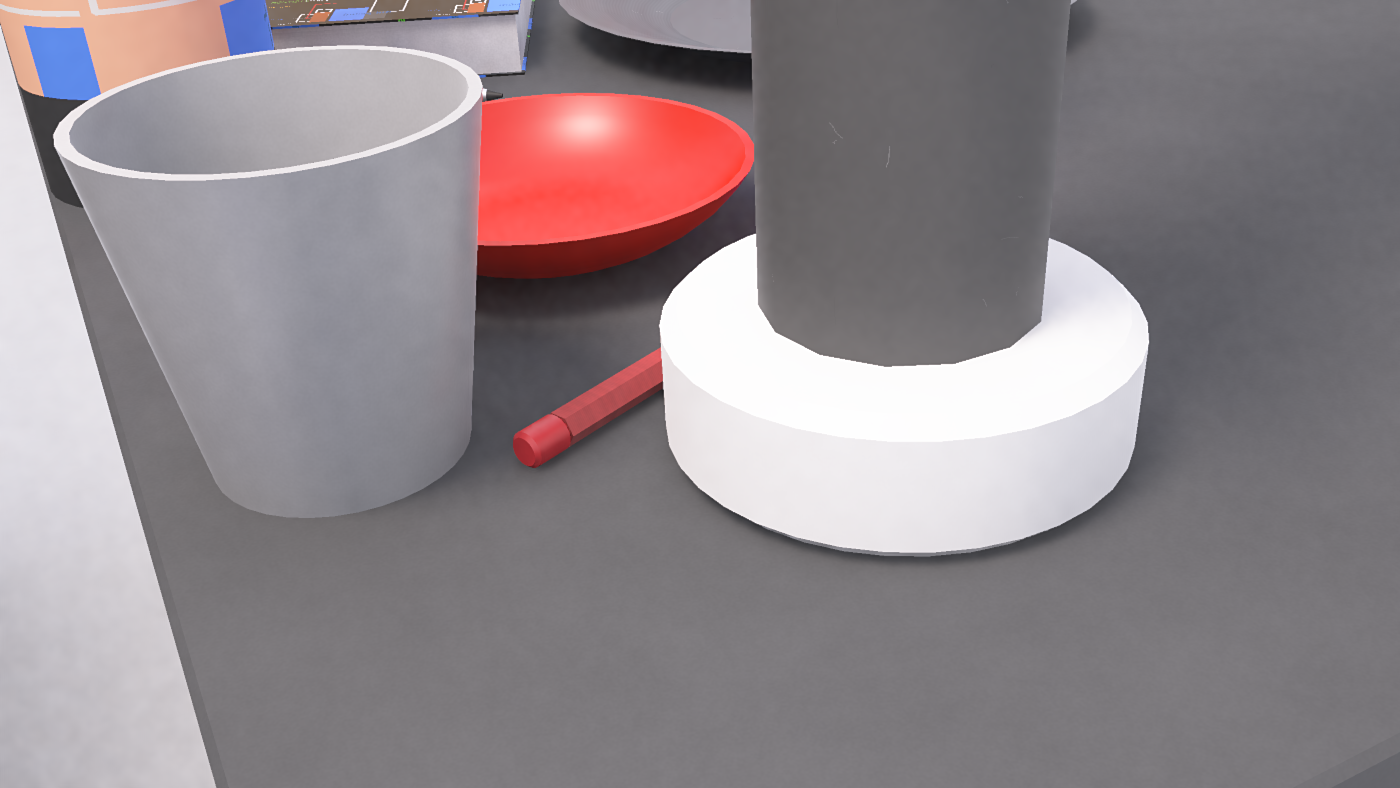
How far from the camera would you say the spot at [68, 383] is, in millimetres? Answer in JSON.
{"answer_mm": 2298}
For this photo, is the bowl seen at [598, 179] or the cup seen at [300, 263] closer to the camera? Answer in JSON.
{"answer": "cup"}
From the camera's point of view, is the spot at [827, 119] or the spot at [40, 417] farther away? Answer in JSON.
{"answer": "spot at [40, 417]"}
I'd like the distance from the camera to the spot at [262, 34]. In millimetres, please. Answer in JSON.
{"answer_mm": 487}
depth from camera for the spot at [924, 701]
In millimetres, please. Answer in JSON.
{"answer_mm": 250}
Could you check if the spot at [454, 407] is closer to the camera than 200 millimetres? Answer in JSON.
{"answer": false}
